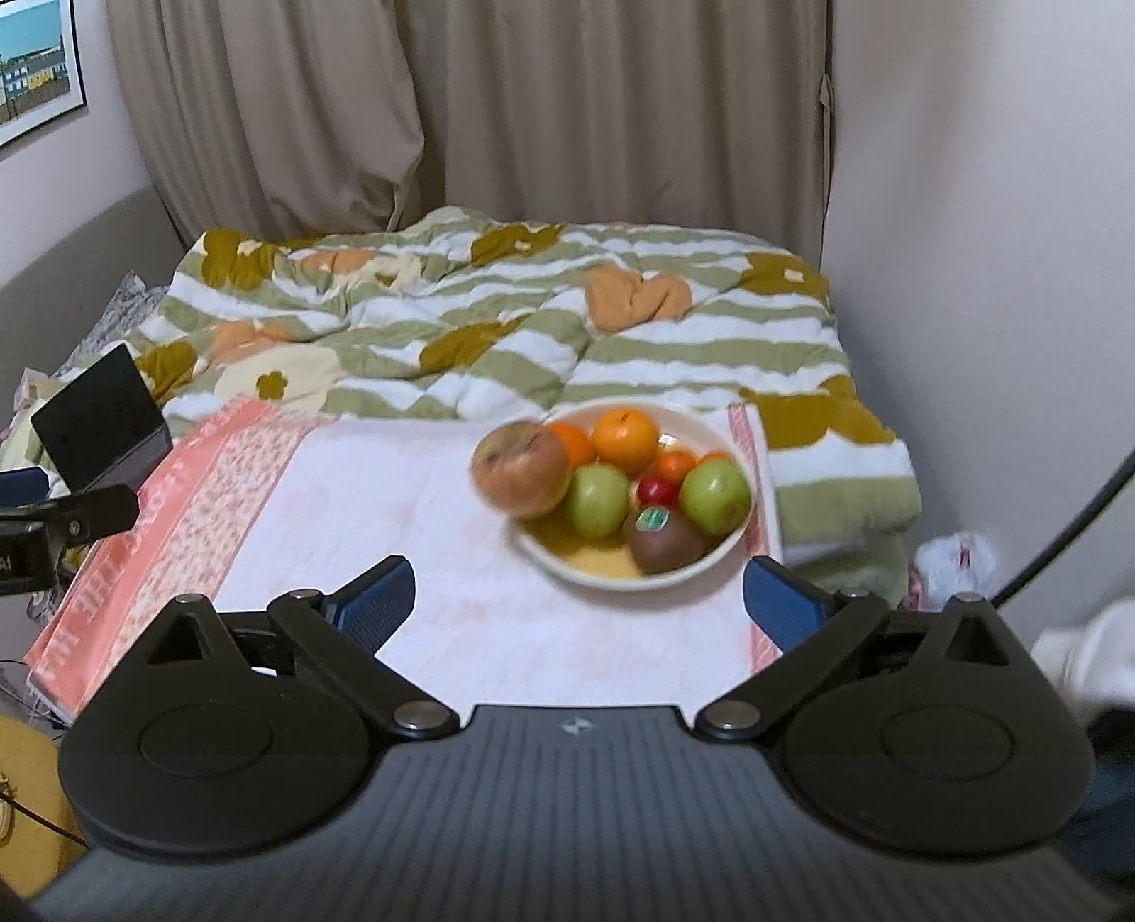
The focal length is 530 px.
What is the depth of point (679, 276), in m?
1.035
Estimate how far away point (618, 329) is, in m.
0.975
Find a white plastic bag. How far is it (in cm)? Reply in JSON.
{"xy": [955, 561], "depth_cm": 63.3}
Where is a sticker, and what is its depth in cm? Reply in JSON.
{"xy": [652, 518], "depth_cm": 37.2}
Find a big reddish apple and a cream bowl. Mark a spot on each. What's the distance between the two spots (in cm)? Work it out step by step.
Big reddish apple: at (522, 469), depth: about 35.0 cm
Cream bowl: at (688, 428), depth: about 47.2 cm
Offset across the image: about 14.0 cm
Depth offset = 47.2 - 35.0 = 12.2 cm
Total distance = sqrt(offset across the image^2 + depth offset^2) = sqrt(14.0^2 + 12.2^2) = 18.6 cm
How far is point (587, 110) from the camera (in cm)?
124.6
